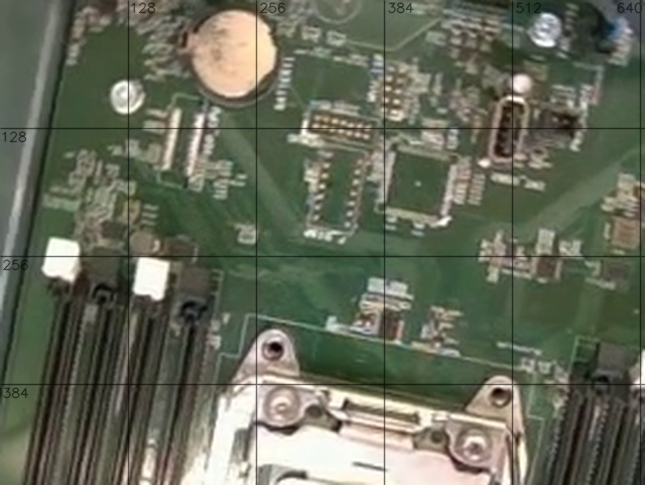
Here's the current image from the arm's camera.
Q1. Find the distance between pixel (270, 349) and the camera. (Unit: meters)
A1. 0.223

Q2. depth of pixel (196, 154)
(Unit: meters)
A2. 0.222

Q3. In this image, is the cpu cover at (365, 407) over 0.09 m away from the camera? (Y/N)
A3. Y

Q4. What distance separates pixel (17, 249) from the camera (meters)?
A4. 0.218

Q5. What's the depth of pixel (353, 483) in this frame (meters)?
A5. 0.215

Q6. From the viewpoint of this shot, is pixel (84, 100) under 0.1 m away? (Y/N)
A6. N

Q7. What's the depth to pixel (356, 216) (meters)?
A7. 0.221

